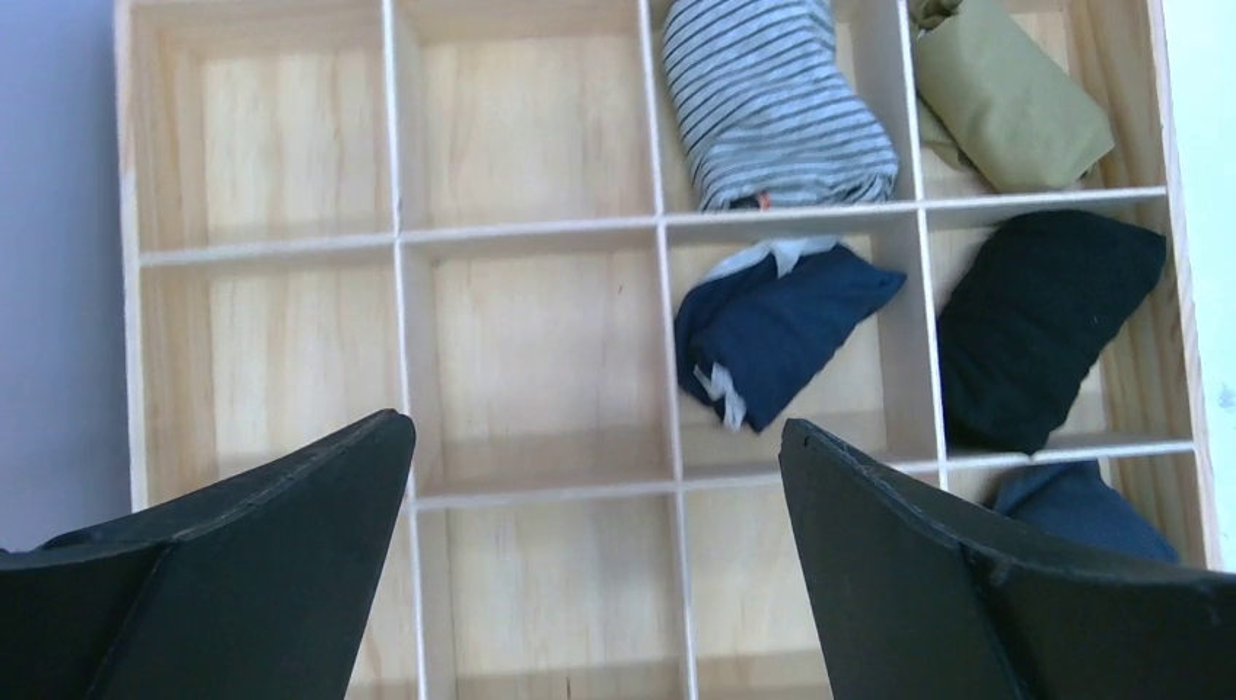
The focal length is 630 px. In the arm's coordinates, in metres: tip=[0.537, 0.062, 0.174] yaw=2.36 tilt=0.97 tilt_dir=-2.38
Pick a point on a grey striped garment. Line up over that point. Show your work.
Grey striped garment: pixel (787, 142)
Going straight down, the gripper lands at: (597, 420)
Error right in the picture ~ 0.080 m
Error up in the picture ~ 0.118 m
Picture right, in the arm's axes = (cos(yaw), sin(yaw)) = (cos(2.36), sin(2.36)) = (-0.710, 0.704)
Picture up, in the arm's axes = (-sin(yaw), cos(yaw)) = (-0.704, -0.710)
Move = error right * picture right + error up * picture up = 0.080 * (-0.710, 0.704) + 0.118 * (-0.704, -0.710) = (-0.140, -0.027) m
New position = tip + move = (0.537, 0.062) + (-0.140, -0.027) = (0.397, 0.035) m
Distance to move = sqrt((-0.140)**2 + (-0.027)**2) = 0.143 m
Already lined up (within 0.02 m)? 0.143 >= 0.02, so no
